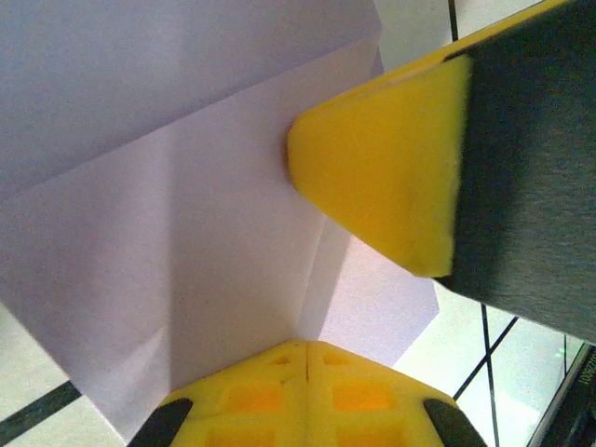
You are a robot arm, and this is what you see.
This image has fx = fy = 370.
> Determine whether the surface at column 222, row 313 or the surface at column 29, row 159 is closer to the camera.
the surface at column 29, row 159
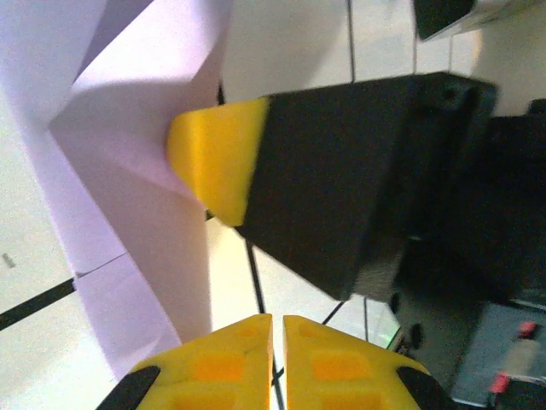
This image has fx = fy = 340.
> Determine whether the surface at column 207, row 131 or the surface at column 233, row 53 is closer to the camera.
the surface at column 207, row 131
